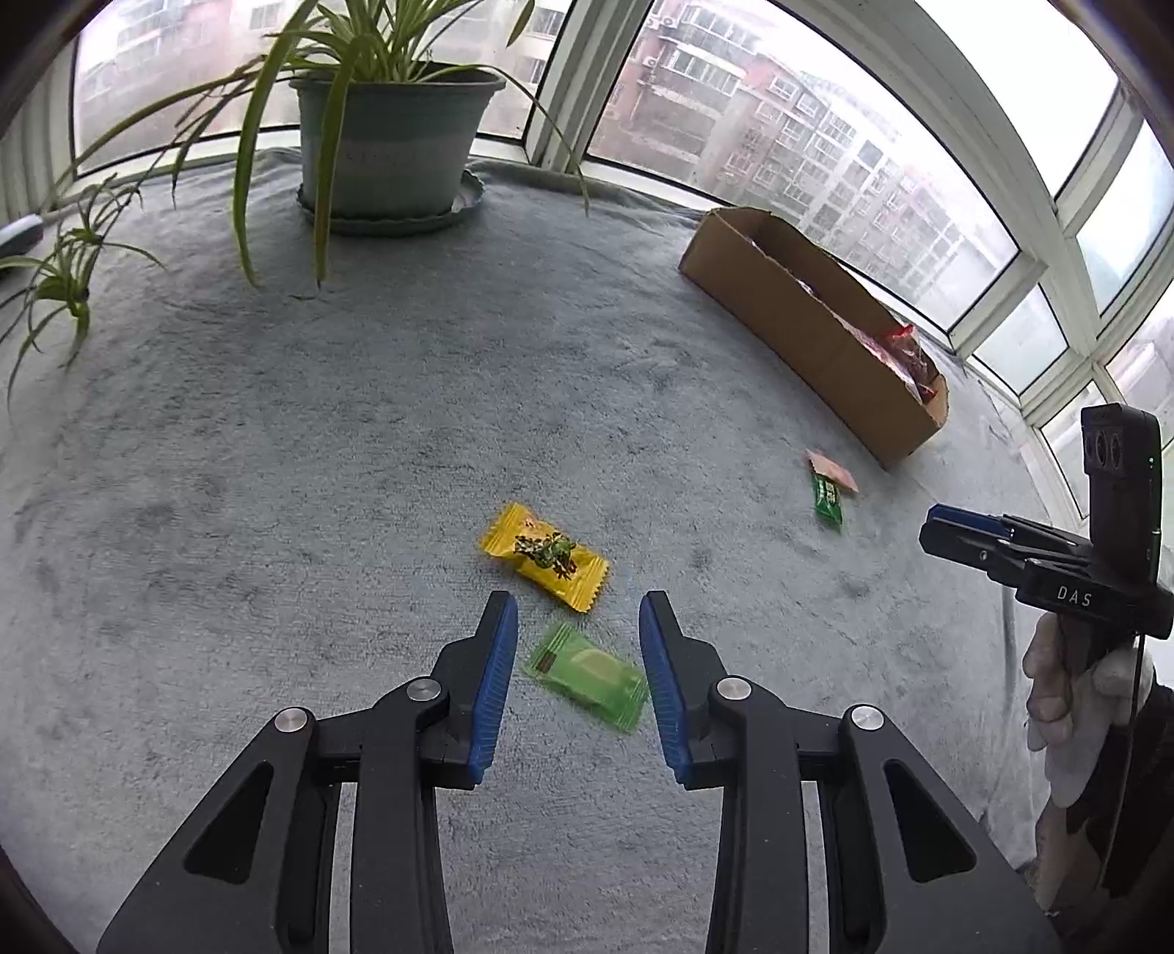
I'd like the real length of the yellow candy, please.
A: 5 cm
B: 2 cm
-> A
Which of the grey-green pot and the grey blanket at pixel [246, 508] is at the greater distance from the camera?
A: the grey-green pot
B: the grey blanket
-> A
